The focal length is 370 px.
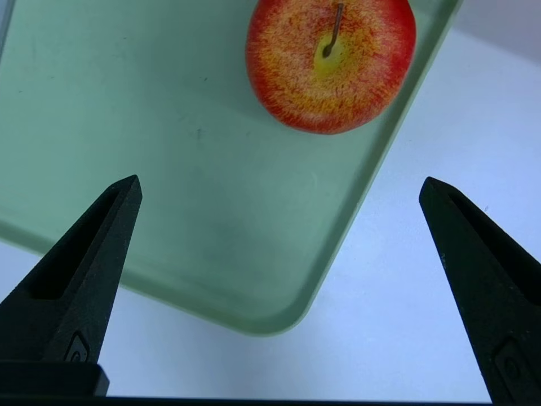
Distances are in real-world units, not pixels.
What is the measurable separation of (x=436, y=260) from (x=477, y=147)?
0.076 meters

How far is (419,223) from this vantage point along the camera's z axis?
0.790 ft

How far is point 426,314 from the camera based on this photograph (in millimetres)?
256

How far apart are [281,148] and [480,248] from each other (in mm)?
150

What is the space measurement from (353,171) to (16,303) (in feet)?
0.641

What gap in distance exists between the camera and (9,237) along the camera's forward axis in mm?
237

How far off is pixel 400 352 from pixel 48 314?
253mm

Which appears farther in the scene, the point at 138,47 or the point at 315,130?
the point at 138,47

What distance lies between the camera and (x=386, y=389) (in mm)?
270

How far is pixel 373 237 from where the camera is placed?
24.3 cm

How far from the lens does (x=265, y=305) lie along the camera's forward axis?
25.3cm

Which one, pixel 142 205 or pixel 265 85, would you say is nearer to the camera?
pixel 265 85

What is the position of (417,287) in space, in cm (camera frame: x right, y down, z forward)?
(9.8, 5.7, 25.1)

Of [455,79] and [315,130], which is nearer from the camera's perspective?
[315,130]

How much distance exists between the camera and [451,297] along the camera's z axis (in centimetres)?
25.3

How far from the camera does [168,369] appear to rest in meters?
0.265

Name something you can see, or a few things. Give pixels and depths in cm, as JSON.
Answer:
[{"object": "tray", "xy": [165, 170], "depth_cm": 22.9}, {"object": "red apple", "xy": [331, 62], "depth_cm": 15.5}]

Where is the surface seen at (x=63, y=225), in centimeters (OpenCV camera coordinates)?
(-14.0, 1.5, 23.7)
